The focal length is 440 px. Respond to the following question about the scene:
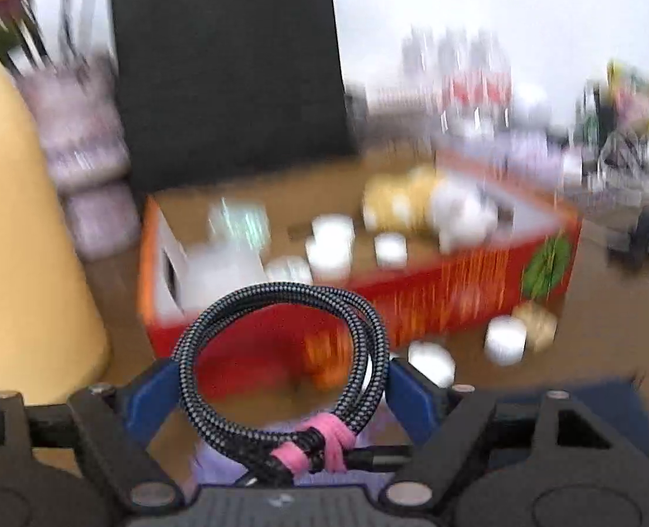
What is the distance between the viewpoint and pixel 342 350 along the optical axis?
10.71 inches

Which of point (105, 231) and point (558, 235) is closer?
point (558, 235)

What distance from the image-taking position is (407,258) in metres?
0.397

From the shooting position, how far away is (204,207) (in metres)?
0.423

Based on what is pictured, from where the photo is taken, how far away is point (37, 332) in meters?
0.236

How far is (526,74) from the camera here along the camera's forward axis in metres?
0.654

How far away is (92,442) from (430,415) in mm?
82

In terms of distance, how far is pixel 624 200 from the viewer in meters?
0.501

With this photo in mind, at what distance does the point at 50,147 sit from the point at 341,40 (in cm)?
40.5

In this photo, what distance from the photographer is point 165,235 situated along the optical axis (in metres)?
0.370

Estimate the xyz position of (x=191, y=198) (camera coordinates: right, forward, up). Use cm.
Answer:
(-13.2, 41.9, 6.5)

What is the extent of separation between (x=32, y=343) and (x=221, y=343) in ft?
0.427

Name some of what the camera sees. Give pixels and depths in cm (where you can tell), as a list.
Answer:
- red cardboard box (458,286): 28.3 cm
- braided black-and-white cable coil (282,295)

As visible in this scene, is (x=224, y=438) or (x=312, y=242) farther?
(x=312, y=242)

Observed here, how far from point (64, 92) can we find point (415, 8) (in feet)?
1.604

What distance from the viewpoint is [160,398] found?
120mm

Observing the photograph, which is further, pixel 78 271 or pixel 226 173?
pixel 226 173

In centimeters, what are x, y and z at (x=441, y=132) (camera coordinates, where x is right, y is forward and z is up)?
(16.3, 56.8, 17.9)
